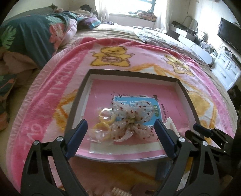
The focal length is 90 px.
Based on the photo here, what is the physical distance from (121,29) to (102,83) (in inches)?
41.00

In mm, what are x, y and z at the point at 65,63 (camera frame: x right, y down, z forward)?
(-244, -144, 339)

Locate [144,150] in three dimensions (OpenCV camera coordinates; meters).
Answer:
(0.049, 0.109, 0.161)

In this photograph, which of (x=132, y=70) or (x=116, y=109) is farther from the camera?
(x=132, y=70)

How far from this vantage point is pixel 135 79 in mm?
283

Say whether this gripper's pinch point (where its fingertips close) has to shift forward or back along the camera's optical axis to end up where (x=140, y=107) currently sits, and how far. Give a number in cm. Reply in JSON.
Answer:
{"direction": "forward", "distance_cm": 5.9}

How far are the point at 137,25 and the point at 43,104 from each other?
2.82m

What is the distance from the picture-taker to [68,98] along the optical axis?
9.18 inches

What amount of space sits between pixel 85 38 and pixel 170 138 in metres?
0.63

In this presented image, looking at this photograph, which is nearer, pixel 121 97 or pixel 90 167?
pixel 90 167

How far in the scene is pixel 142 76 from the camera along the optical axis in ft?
0.92

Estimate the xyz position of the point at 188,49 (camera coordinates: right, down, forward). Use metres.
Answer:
(0.890, -0.609, 0.846)

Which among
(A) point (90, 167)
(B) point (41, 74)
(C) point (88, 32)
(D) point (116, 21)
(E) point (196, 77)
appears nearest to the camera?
(A) point (90, 167)

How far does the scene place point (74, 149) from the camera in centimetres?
7.2

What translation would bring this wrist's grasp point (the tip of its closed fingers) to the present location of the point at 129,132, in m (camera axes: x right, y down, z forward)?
(0.017, 0.032, 0.030)

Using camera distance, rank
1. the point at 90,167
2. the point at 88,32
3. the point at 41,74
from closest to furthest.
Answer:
the point at 90,167 → the point at 41,74 → the point at 88,32

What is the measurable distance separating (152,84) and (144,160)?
0.763 ft

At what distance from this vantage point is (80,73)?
0.996 ft

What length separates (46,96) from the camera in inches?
8.79

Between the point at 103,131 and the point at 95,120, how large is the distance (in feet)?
0.13

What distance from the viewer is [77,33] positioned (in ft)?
2.44

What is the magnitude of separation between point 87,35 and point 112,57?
1.752 feet

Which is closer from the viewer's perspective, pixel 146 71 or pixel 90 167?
pixel 90 167

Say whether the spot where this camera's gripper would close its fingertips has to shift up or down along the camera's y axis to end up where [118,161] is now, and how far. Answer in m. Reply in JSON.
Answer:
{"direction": "down", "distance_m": 0.065}

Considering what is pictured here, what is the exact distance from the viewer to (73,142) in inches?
2.84

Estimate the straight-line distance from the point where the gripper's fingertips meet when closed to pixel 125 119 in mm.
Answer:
47

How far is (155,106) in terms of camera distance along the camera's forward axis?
0.764ft
